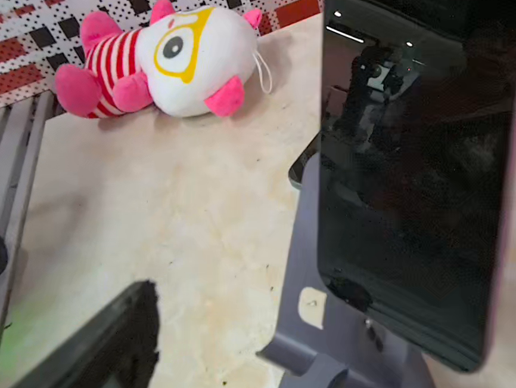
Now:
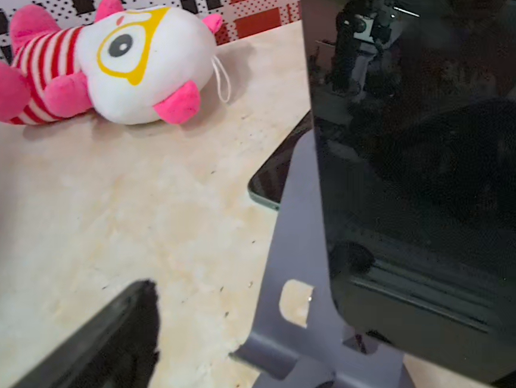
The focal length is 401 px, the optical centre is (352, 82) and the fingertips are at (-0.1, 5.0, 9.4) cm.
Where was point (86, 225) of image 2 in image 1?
[154, 207]
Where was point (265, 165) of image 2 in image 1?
[302, 155]
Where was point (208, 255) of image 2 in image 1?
[256, 235]
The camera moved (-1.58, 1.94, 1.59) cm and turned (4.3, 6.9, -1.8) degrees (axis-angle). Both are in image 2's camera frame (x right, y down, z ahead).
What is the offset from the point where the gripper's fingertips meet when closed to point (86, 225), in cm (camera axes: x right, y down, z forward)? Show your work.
In image 1: (154, 207)
Lens distortion: small
Without the rotation = (154, 207) rotated by (-4.3, -6.9, 1.8) degrees = (78, 244)
Shift in y = 244 - 225 = 19 px
Pixels from centre = 244 - 82 = 162 px
Depth = (focal length * move down - pixels from centre * move ahead) / shift = (401 * 1.94 - 162 * 1.59) / 19 = (777.94 - 257.58) / 19 = 520.36 / 19 = 27.4 cm
Right of the camera ≈ -18.3 cm
Down from the camera ≈ 9.2 cm
Offset = (right, down, depth) - fingertips = (-18.3, 9.2, 27.4) - (-0.1, 5.0, 9.4) = (-18.2, 4.2, 18.0) cm
Between the fingers? no
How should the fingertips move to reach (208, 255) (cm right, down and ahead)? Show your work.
In image 1: (256, 235)
Lens distortion: small
Without the rotation = (256, 235) rotated by (-4.3, -6.9, 1.8) degrees = (193, 273)
Shift in y = 273 - 255 = 18 px
Pixels from centre = 273 - 82 = 191 px
Depth = (focal length * move down - pixels from centre * move ahead) / shift = (401 * 1.94 - 191 * 1.59) / 18 = (777.94 - 303.69) / 18 = 474.25 / 18 = 26.3 cm
Right of the camera ≈ -9.4 cm
Down from the camera ≈ 10.6 cm
Offset = (right, down, depth) - fingertips = (-9.4, 10.6, 26.3) - (-0.1, 5.0, 9.4) = (-9.3, 5.6, 16.9) cm
Between the fingers? no
